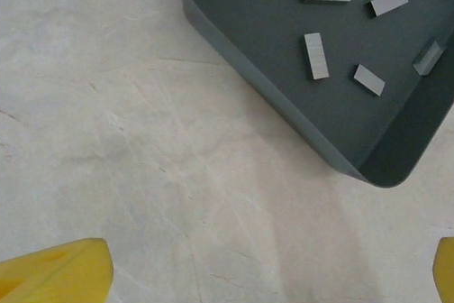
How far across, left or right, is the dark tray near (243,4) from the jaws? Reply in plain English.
Should be 1.7 cm left.
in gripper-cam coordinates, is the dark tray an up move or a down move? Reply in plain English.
Shift up.
